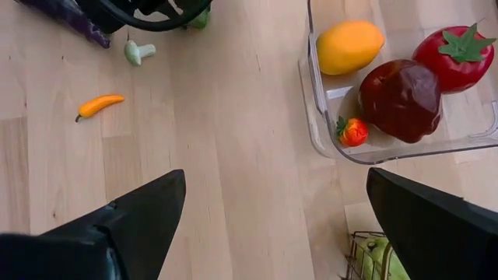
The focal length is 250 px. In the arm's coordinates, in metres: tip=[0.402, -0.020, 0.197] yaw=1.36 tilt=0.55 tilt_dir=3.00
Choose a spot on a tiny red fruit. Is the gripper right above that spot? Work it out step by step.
Tiny red fruit: pixel (352, 131)
Where the gripper would land: (264, 185)
Gap right in the picture ≈ 0.097 m
Gap up in the picture ≈ 0.059 m
Picture right, in the arm's axes = (cos(yaw), sin(yaw)) = (cos(1.36), sin(1.36)) = (0.209, 0.978)
Picture up, in the arm's axes = (-sin(yaw), cos(yaw)) = (-0.978, 0.209)
Move = gap right * picture right + gap up * picture up = 0.097 * (0.209, 0.978) + 0.059 * (-0.978, 0.209) = (-0.037, 0.107) m
Target = tip + move = (0.402, -0.020) + (-0.037, 0.107) = (0.365, 0.087) m
Distance to move = sqrt((-0.037)^2 + 0.107^2) = 0.113 m
Lined up (within 0.02 m)? 0.113 >= 0.02, so no
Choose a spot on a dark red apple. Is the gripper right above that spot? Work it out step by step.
Dark red apple: pixel (400, 96)
Where the gripper would land: (264, 185)
Gap right in the picture ≈ 0.130 m
Gap up in the picture ≈ 0.083 m
Picture right, in the arm's axes = (cos(yaw), sin(yaw)) = (cos(1.36), sin(1.36)) = (0.209, 0.978)
Picture up, in the arm's axes = (-sin(yaw), cos(yaw)) = (-0.978, 0.209)
Move = gap right * picture right + gap up * picture up = 0.130 * (0.209, 0.978) + 0.083 * (-0.978, 0.209) = (-0.054, 0.144) m
Target = tip + move = (0.402, -0.020) + (-0.054, 0.144) = (0.348, 0.124) m
Distance to move = sqrt((-0.054)^2 + 0.144^2) = 0.154 m
Lined up (within 0.02 m)? 0.154 >= 0.02, so no
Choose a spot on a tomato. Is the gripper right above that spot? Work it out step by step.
Tomato: pixel (459, 53)
Where the gripper would land: (264, 185)
Gap right in the picture ≈ 0.193 m
Gap up in the picture ≈ 0.128 m
Picture right, in the arm's axes = (cos(yaw), sin(yaw)) = (cos(1.36), sin(1.36)) = (0.209, 0.978)
Picture up, in the arm's axes = (-sin(yaw), cos(yaw)) = (-0.978, 0.209)
Move = gap right * picture right + gap up * picture up = 0.193 * (0.209, 0.978) + 0.128 * (-0.978, 0.209) = (-0.085, 0.216) m
Target = tip + move = (0.402, -0.020) + (-0.085, 0.216) = (0.317, 0.196) m
Distance to move = sqrt((-0.085)^2 + 0.216^2) = 0.232 m
Lined up (within 0.02 m)? 0.232 >= 0.02, so no
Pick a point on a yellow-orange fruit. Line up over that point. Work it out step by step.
Yellow-orange fruit: pixel (349, 45)
Where the gripper would land: (264, 185)
Gap right in the picture ≈ 0.091 m
Gap up in the picture ≈ 0.145 m
Picture right, in the arm's axes = (cos(yaw), sin(yaw)) = (cos(1.36), sin(1.36)) = (0.209, 0.978)
Picture up, in the arm's axes = (-sin(yaw), cos(yaw)) = (-0.978, 0.209)
Move = gap right * picture right + gap up * picture up = 0.091 * (0.209, 0.978) + 0.145 * (-0.978, 0.209) = (-0.123, 0.119) m
Target = tip + move = (0.402, -0.020) + (-0.123, 0.119) = (0.279, 0.099) m
Distance to move = sqrt((-0.123)^2 + 0.119^2) = 0.171 m
Lined up before moving (within 0.02 m)? 0.171 >= 0.02, so no
